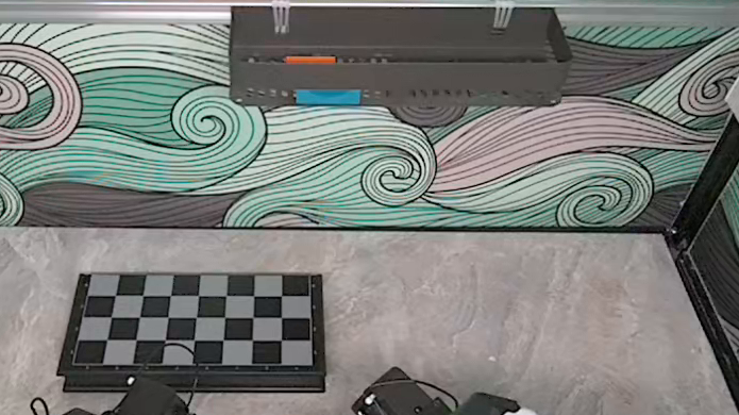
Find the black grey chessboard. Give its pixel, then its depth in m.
(225, 332), 1.061 m
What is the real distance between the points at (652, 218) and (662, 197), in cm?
4.3
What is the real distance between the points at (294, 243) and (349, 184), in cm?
12.7
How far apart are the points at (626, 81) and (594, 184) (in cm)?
19.1
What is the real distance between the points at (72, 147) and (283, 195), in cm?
32.8
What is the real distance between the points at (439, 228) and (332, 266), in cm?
20.4
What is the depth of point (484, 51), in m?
0.956
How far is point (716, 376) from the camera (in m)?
1.064
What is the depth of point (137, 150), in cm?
117.1
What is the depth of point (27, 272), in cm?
118.5
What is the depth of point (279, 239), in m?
1.230
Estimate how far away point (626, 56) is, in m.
1.046
